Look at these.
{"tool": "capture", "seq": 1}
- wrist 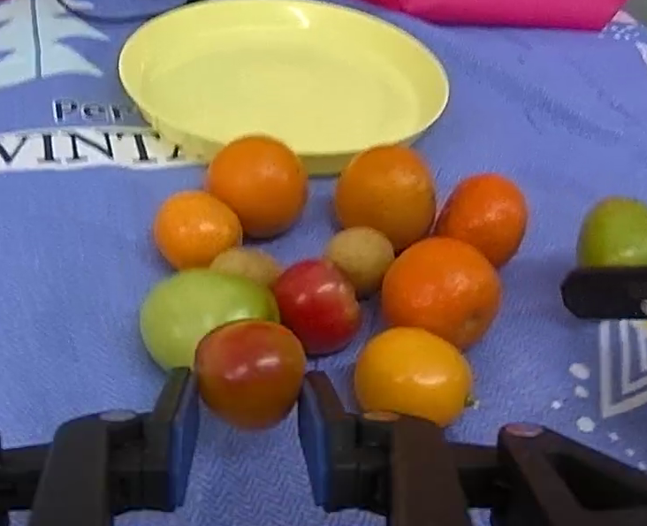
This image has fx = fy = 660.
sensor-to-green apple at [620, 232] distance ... 227 millimetres.
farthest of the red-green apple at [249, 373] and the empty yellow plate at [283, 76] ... The empty yellow plate.
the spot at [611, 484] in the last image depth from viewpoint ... 82 millimetres.
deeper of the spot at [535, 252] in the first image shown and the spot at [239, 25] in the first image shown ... The spot at [239, 25] in the first image shown.
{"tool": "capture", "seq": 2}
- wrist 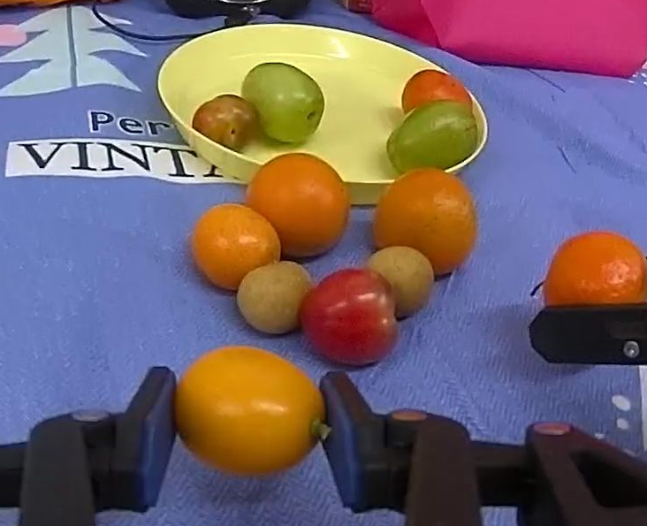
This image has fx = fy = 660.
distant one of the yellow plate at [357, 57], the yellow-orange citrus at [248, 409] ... The yellow plate.
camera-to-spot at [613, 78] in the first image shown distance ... 460 millimetres.
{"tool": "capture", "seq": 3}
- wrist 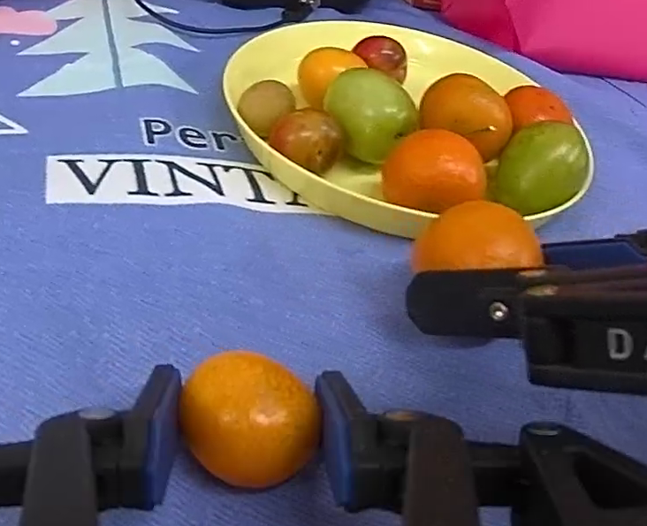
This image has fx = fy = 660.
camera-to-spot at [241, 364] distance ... 143 millimetres.
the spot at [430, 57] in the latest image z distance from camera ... 376 millimetres.
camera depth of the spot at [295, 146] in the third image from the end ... 322 millimetres.
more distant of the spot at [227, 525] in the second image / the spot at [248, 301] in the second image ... The spot at [248, 301] in the second image.
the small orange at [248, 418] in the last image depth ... 135 millimetres.
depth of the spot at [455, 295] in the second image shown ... 261 millimetres.
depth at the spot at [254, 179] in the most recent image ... 265 millimetres.
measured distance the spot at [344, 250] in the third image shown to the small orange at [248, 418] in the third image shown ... 112 millimetres.
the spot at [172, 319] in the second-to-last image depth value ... 223 millimetres.
